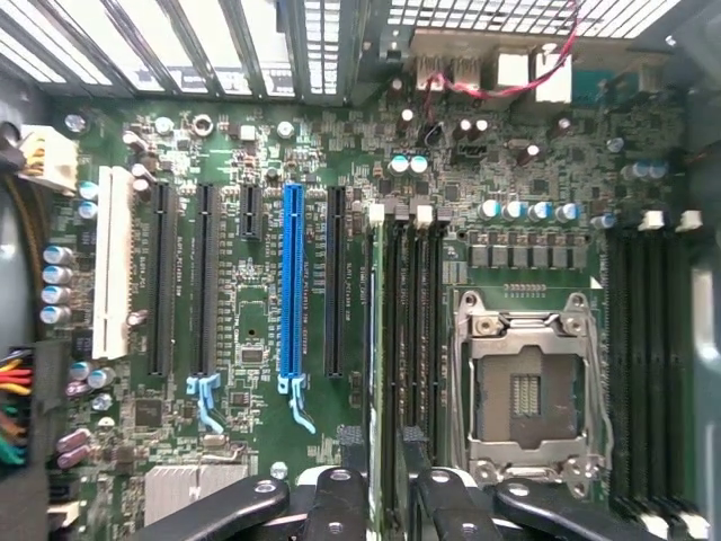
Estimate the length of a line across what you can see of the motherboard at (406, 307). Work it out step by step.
Actual span ≈ 31.5 cm
Edge pixels: (42, 318), (687, 299)
Span in pixels = √((687 - 42)² + (318 - 299)²) = 645 px
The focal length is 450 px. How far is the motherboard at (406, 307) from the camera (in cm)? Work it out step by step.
Distance = focal length · actual span / span in pixels = 450 · 31.5 / 645 = 22.0 cm
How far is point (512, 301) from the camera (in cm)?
22.3
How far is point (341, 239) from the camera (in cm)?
21.3
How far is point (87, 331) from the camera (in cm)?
20.3
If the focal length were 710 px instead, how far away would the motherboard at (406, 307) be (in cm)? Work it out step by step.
Distance = focal length · actual span / span in pixels = 710 · 31.5 / 645 = 34.7 cm
